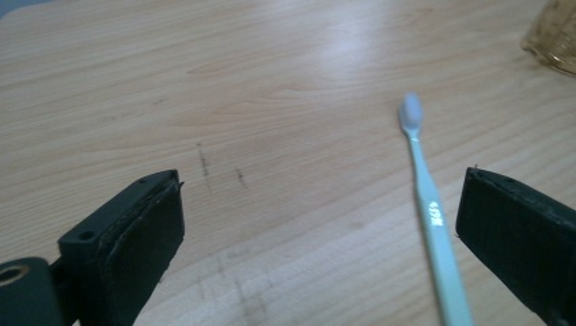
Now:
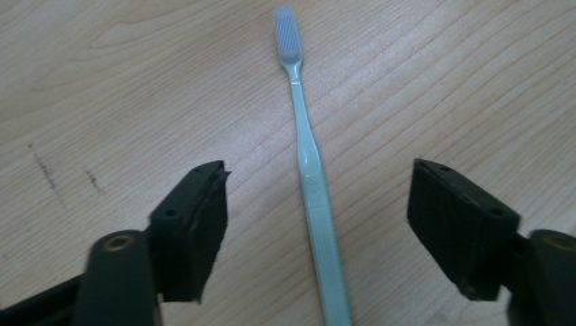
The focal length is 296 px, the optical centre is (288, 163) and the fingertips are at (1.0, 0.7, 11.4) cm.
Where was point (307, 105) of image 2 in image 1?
[425, 157]
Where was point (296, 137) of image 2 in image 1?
[414, 177]
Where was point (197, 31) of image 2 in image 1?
[341, 102]
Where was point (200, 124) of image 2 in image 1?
[336, 155]
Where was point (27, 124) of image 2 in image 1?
[202, 130]
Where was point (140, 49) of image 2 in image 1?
[299, 104]
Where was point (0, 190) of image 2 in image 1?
[162, 169]
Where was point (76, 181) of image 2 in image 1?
[226, 174]
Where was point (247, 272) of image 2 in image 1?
[367, 279]
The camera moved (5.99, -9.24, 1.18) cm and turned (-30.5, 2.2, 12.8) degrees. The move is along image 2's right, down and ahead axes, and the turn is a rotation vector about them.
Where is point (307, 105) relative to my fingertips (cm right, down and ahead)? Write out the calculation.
Match in image 1: (425, 157)
Lens distortion: small
Corrected for the turn = (425, 157) rotated by (30.5, -2.2, -12.8) degrees = (412, -55)
Disparity in y = -55 - 105 = -160 px
Pixels from centre = -55 - 163 = -218 px
Depth = (focal length * move down - pixels from centre * move ahead) / disparity = (296 * (-9.24) - (-218) * 1.18) / (-160) = (-2735.04 - (-257.24)) / (-160) = -2477.8 / (-160) = 15.5 cm
Right of the camera = (x - centre x) * depth / focal length = (307 - 288) * 15.5 / 296 = 1.0 cm
Down from the camera = (y - centre y) * depth / focal length = (105 - 163) * 15.5 / 296 = -3.0 cm
From the fingertips = (right, down, depth) - fingertips = (1.0, -3.0, 15.5) - (1.0, 0.7, 11.4) = (0.0, -3.7, 4.1) cm
Between the fingers? no
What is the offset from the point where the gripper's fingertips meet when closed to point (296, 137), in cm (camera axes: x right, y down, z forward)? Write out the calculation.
Match in image 1: (414, 177)
Lens distortion: small
Corrected for the turn = (414, 177) rotated by (30.5, -2.2, -12.8) degrees = (400, -24)
Disparity in y = -24 - 137 = -161 px
Pixels from centre = -24 - 163 = -187 px
Depth = (focal length * move down - pixels from centre * move ahead) / disparity = (296 * (-9.24) - (-187) * 1.18) / (-161) = (-2735.04 - (-220.66)) / (-161) = -2514.38 / (-161) = 15.6 cm
Right of the camera = (x - centre x) * depth / focal length = (296 - 288) * 15.6 / 296 = 0.4 cm
Down from the camera = (y - centre y) * depth / focal length = (137 - 163) * 15.6 / 296 = -1.4 cm
From the fingertips = (right, down, depth) - fingertips = (0.4, -1.4, 15.6) - (1.0, 0.7, 11.4) = (-0.6, -2.1, 4.2) cm
Between the fingers? no
